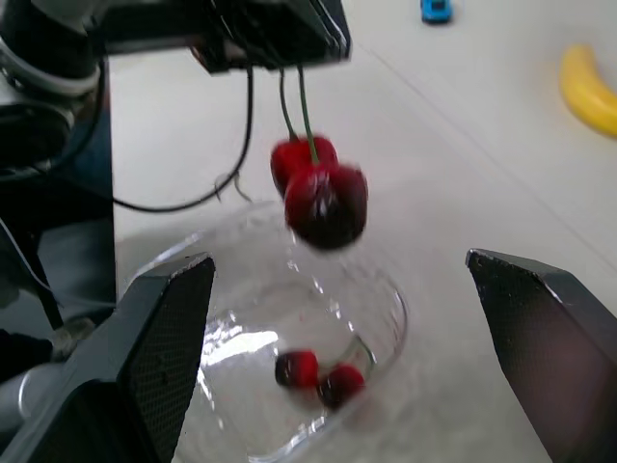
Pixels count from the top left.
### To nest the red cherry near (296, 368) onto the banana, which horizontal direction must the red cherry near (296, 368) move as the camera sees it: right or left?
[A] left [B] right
B

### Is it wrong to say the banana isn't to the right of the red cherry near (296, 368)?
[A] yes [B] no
A

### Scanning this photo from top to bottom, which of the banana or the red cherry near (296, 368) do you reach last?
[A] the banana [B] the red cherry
B

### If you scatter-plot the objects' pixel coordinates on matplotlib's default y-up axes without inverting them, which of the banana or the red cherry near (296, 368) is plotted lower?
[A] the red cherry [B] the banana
B

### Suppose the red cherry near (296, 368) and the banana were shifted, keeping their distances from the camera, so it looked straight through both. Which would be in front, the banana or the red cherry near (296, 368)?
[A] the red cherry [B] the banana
A

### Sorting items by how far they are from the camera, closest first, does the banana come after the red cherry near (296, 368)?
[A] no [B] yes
B

